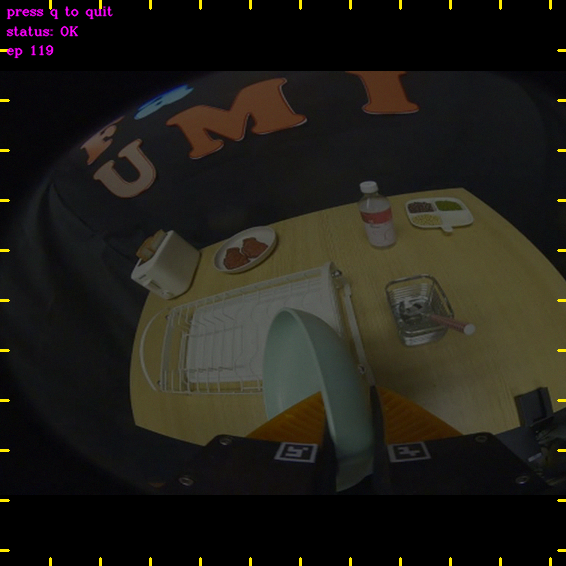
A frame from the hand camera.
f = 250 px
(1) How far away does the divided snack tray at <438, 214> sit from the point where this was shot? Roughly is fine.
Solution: 466 millimeters.
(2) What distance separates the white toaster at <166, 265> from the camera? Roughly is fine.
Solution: 616 millimeters.
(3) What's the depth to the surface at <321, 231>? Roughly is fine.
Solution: 601 millimeters.
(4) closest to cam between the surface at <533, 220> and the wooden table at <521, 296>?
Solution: The wooden table at <521, 296>.
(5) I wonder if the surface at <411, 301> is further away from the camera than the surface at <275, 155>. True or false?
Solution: False.
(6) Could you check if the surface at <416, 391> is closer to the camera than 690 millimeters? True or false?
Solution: True.
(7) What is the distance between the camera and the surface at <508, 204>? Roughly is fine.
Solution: 526 millimeters.
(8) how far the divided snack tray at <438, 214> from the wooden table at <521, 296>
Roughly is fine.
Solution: 289 millimeters.
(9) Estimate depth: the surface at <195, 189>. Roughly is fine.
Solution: 649 millimeters.
